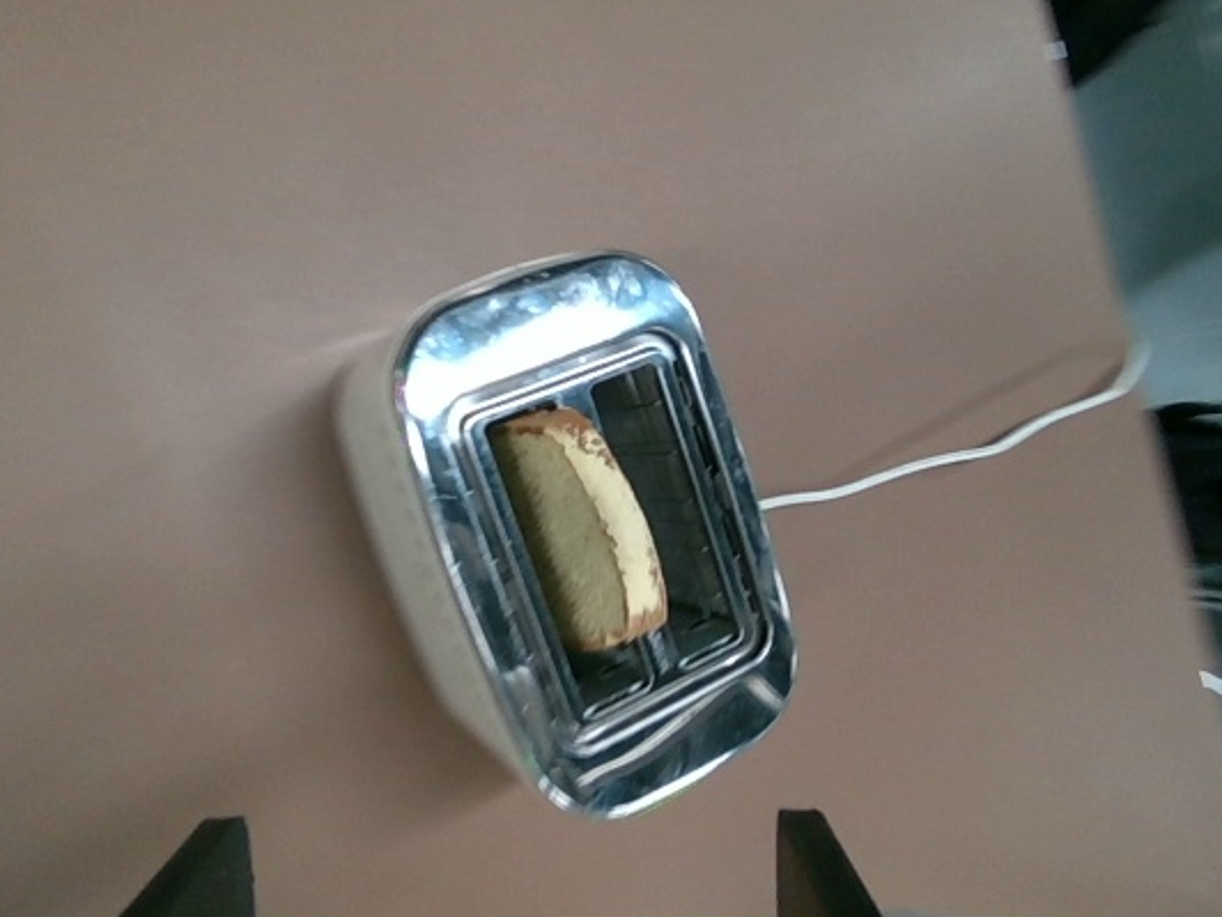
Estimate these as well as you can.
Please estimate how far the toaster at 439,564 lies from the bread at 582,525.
Approximately 6.3 cm.
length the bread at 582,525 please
It's about 10.3 cm long.
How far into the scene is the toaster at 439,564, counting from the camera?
37.6 cm.
